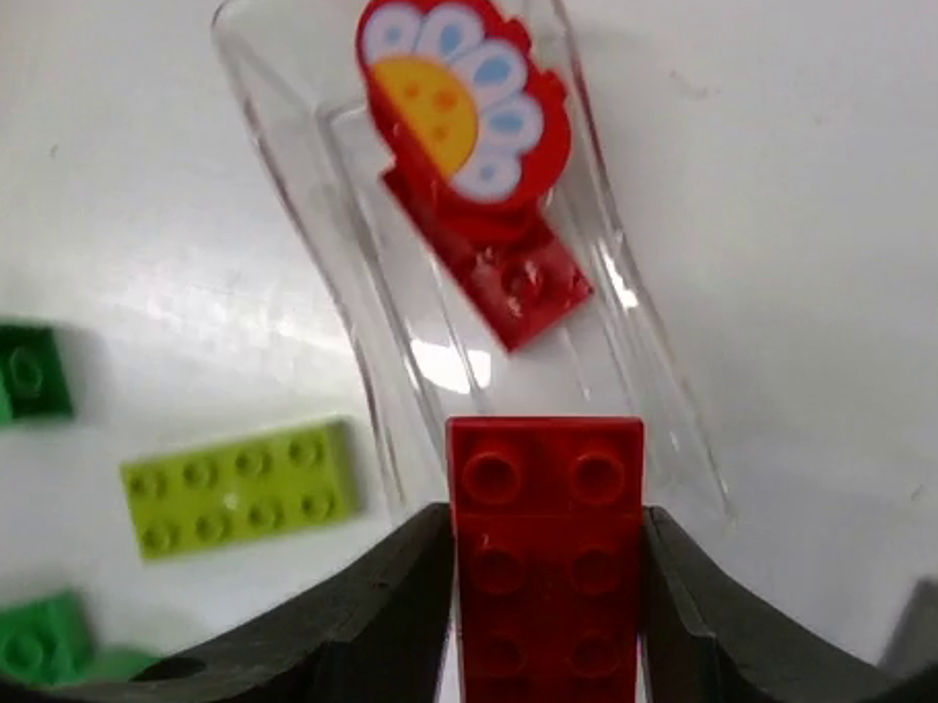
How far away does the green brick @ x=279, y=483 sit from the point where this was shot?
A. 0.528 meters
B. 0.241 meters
B

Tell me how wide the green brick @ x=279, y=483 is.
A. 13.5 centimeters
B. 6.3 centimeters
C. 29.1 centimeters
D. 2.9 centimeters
D

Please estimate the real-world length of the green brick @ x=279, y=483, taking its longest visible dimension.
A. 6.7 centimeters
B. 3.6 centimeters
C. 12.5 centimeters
A

